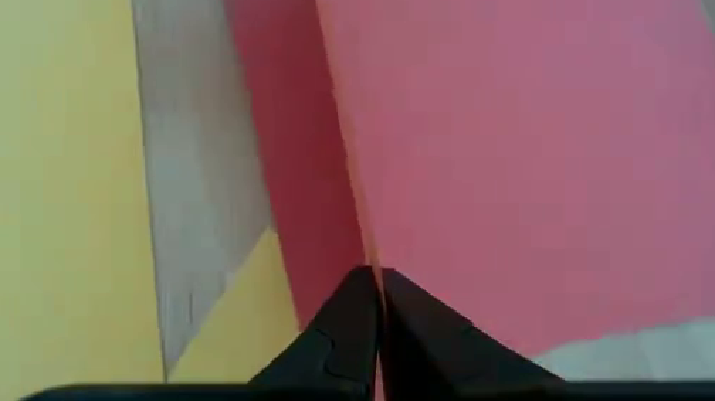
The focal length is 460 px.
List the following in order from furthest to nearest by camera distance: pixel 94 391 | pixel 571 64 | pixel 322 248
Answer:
pixel 571 64 → pixel 322 248 → pixel 94 391

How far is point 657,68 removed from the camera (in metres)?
0.28

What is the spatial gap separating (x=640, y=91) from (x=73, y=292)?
0.29 m

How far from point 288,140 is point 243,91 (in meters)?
0.03

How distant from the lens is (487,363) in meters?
0.06

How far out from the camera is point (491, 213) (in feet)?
0.67

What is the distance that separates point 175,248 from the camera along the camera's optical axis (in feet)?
0.53

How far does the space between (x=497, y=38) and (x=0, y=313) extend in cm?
24.3

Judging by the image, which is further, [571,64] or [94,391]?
[571,64]

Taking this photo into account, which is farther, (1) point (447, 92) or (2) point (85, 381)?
(1) point (447, 92)

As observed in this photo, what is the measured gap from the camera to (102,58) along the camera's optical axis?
17.6 centimetres

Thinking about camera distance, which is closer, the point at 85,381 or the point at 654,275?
the point at 85,381

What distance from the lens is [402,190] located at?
19.4 centimetres

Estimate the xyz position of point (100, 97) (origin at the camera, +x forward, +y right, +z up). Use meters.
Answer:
(0.170, -0.098, 0.039)

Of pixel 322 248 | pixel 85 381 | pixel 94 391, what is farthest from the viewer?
pixel 322 248

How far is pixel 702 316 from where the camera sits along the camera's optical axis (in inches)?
8.94

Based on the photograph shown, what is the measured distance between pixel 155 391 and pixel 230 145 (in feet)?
0.52

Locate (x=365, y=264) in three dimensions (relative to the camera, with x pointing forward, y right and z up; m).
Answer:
(0.177, 0.003, -0.025)

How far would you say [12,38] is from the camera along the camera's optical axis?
166mm

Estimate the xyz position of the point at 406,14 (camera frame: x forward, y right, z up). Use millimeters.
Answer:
(228, 24, 91)

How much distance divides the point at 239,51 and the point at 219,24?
0.052ft

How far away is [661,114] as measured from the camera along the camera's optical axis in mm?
264

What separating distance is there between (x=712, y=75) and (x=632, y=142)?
0.10m
